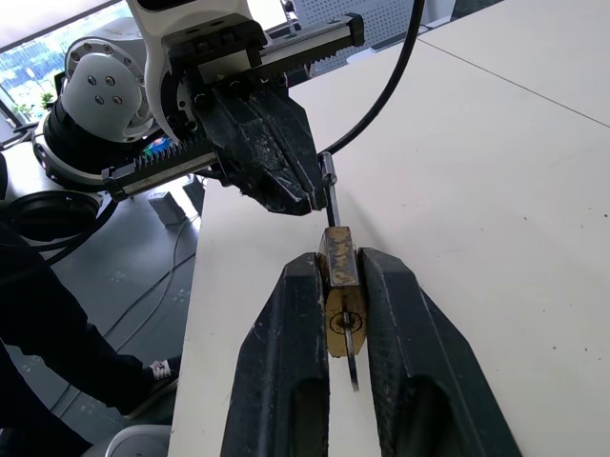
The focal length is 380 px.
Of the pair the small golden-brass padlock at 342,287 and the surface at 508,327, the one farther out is the surface at 508,327.
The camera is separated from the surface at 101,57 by 19.4cm.
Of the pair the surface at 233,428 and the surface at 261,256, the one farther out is the surface at 261,256.
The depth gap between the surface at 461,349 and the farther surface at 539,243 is 18.0cm.
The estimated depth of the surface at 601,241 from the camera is 23.1cm.
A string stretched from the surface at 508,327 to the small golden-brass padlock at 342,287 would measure 17.1cm.
